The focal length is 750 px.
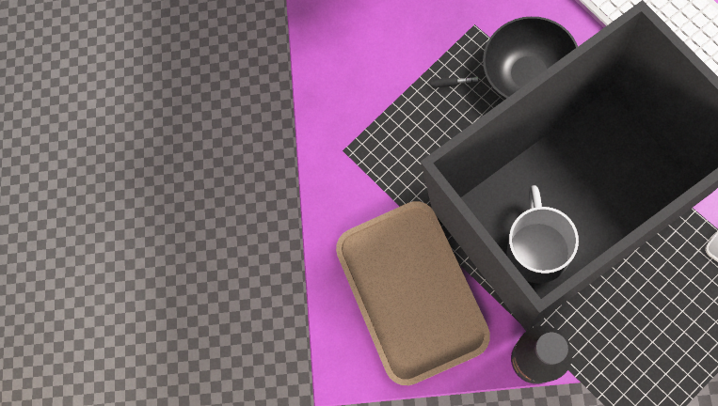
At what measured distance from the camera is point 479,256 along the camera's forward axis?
0.880 metres

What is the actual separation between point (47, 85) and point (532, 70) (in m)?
1.390

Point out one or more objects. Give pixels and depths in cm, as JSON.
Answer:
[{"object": "plug", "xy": [452, 82], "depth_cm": 104.4}, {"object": "bottle", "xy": [541, 355], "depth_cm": 72.5}, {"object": "bowl", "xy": [524, 52], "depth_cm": 104.6}]

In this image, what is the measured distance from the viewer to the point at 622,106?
3.303 feet

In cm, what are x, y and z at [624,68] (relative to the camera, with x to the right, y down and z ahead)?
(33.1, -16.8, 93.2)

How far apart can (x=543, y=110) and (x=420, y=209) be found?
0.216 meters

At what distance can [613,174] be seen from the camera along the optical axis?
3.235 ft

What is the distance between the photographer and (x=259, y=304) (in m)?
1.718

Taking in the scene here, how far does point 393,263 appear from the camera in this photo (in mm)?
1001

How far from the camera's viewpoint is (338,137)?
106.2 centimetres

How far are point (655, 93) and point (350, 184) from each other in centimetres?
41.0

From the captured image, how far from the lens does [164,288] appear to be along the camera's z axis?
1762mm

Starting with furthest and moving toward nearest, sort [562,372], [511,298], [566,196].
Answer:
1. [566,196]
2. [511,298]
3. [562,372]

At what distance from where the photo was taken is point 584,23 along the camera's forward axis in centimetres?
104.9

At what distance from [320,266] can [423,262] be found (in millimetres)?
141

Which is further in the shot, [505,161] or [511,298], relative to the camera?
[505,161]

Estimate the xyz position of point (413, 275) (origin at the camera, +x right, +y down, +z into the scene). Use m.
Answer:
(0.072, 0.096, 0.993)

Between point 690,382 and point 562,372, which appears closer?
point 562,372
